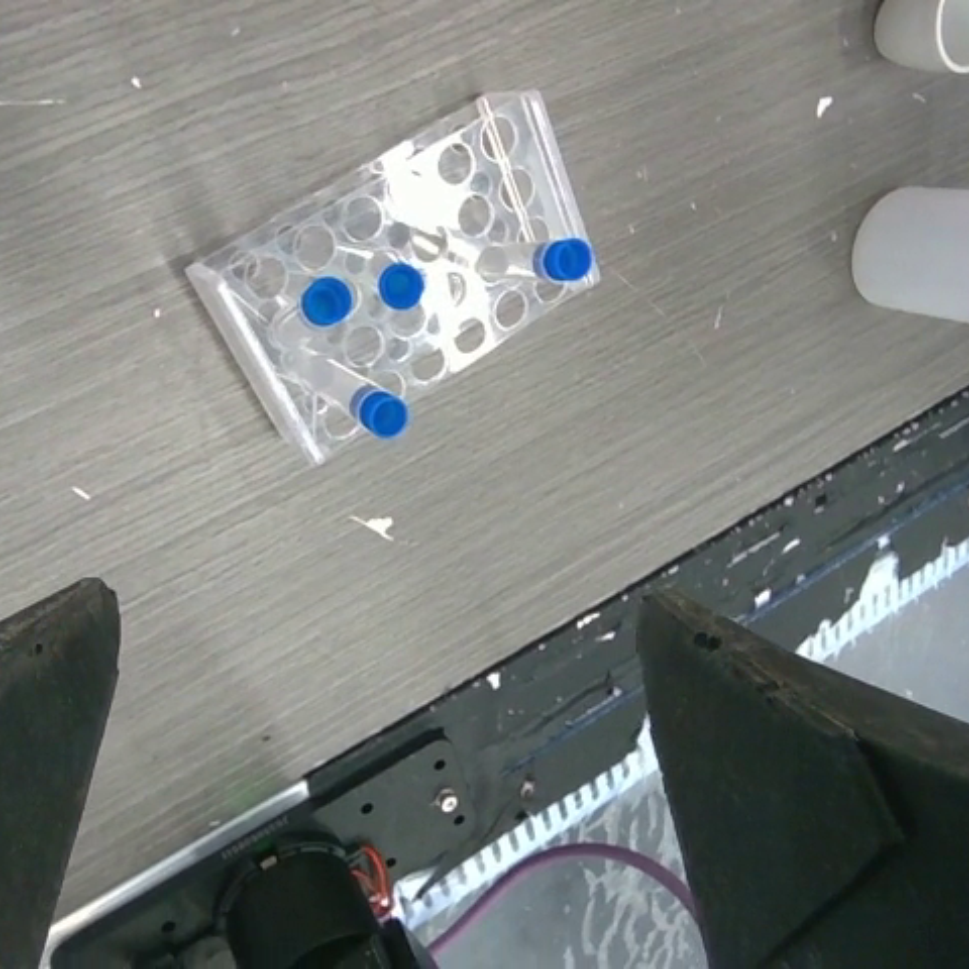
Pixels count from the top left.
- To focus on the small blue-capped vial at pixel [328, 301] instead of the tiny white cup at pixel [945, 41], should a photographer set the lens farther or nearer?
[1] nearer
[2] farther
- [1]
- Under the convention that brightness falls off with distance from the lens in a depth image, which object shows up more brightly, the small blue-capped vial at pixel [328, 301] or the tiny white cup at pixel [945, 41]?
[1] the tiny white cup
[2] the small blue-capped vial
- [2]
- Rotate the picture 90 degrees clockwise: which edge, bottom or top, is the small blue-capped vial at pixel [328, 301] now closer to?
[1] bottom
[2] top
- [2]
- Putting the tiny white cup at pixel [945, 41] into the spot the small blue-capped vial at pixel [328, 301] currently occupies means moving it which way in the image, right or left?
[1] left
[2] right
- [1]
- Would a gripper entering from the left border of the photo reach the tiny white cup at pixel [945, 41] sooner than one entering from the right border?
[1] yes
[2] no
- [2]
